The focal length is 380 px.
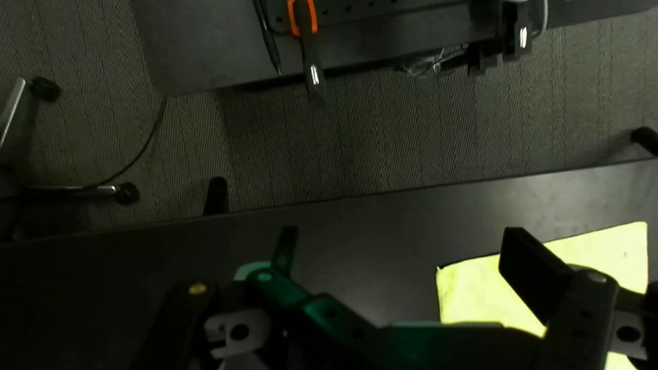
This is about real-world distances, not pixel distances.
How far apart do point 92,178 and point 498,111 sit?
1400mm

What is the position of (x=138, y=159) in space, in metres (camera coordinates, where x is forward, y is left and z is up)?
(1.292, 0.657, 0.093)

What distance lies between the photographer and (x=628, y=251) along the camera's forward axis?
55.6 cm

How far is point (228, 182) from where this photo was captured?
1.303m

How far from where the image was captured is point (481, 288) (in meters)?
0.565

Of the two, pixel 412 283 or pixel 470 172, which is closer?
pixel 412 283

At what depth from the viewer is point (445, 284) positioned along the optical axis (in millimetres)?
563

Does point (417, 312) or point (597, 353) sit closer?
point (597, 353)

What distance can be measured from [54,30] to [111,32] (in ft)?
0.603

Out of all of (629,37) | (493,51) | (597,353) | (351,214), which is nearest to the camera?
(597,353)

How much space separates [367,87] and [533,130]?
575 mm

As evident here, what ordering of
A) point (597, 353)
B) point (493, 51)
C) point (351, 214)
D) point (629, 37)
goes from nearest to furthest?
point (597, 353), point (493, 51), point (351, 214), point (629, 37)

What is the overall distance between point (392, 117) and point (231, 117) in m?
0.537

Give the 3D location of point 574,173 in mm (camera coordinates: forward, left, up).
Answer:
(530, -343, 19)

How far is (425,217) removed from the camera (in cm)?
53.8

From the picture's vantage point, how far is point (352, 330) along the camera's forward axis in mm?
85

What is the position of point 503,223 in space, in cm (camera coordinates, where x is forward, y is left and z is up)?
(54.5, -25.0, -5.3)

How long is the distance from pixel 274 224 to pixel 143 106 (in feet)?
3.160

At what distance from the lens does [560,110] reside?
125.2cm

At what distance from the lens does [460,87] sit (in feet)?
4.062

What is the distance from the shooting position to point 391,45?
0.443 m

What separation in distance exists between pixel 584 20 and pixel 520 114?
2.886 ft

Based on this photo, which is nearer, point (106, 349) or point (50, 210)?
point (106, 349)
